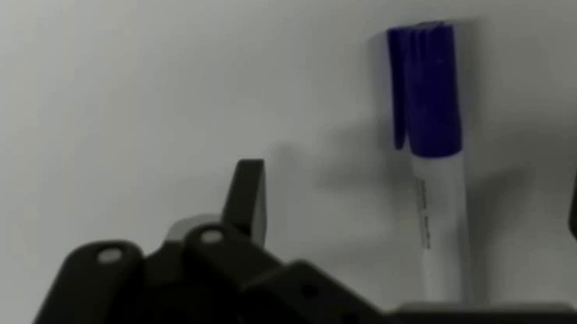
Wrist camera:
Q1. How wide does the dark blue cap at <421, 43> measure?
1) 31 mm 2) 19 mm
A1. 2

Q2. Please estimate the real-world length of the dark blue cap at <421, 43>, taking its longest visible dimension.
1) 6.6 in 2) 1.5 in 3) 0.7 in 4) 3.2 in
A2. 2

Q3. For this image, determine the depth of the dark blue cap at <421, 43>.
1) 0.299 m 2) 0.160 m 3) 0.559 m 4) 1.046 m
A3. 2

